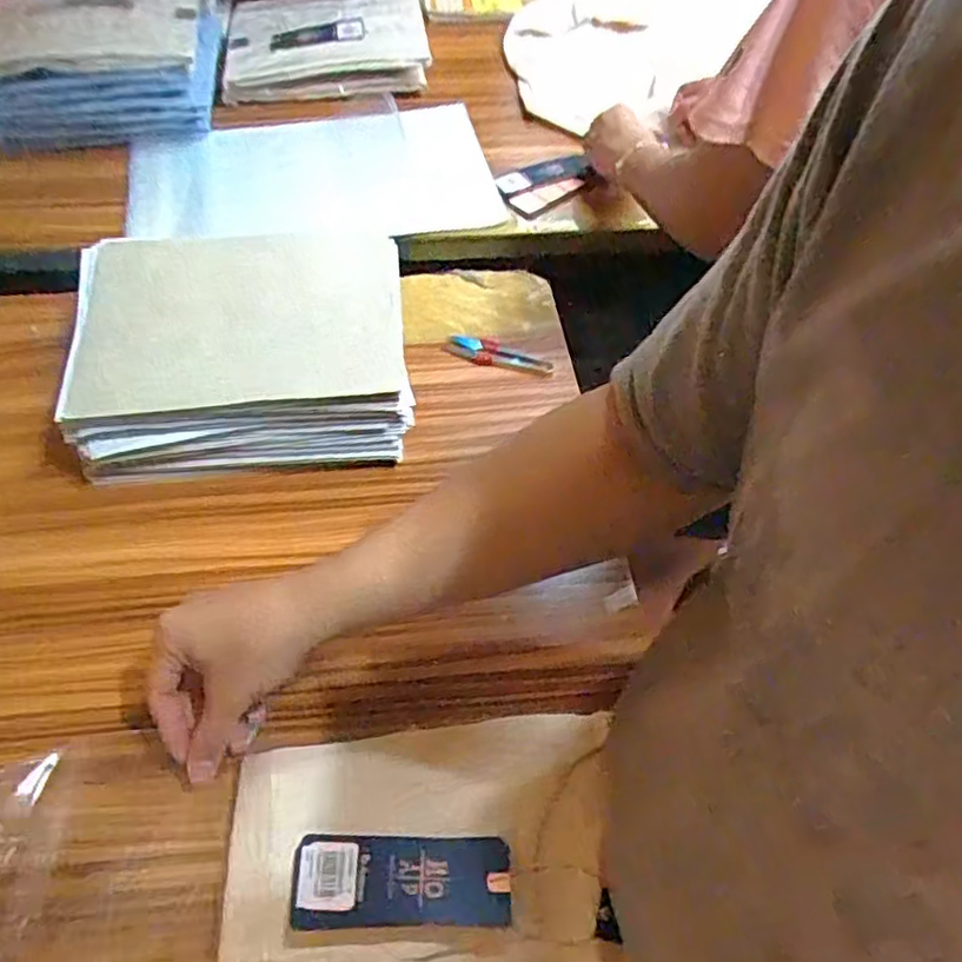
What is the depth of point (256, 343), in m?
0.583
